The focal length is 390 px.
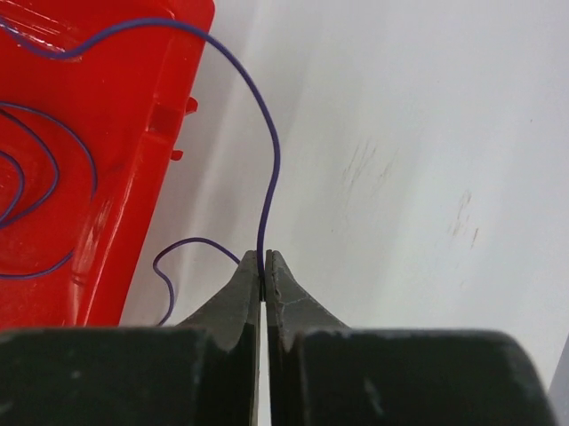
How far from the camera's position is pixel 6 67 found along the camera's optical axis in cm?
14.1

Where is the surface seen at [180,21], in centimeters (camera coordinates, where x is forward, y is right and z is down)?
(9.6, -2.6, -4.9)

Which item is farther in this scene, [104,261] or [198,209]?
[198,209]

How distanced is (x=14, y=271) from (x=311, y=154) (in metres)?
0.147

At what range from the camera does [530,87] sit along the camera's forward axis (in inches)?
10.69

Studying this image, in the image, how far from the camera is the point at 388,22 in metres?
0.214

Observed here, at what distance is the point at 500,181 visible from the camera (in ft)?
0.894

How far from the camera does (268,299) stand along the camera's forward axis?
96mm

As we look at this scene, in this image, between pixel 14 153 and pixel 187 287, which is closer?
pixel 14 153

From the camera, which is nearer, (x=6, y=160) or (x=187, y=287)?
(x=6, y=160)

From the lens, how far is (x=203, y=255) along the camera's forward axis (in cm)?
18.8

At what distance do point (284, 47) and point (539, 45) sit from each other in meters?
0.194

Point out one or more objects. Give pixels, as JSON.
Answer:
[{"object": "red bin", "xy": [141, 88]}, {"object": "purple cable", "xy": [276, 152]}]

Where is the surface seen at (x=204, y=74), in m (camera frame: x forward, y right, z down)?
(0.176, -0.037, -0.064)

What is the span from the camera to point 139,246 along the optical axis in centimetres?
10.2

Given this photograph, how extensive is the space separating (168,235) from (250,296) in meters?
0.096

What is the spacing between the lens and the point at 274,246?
205 millimetres

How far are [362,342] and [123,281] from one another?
85 mm
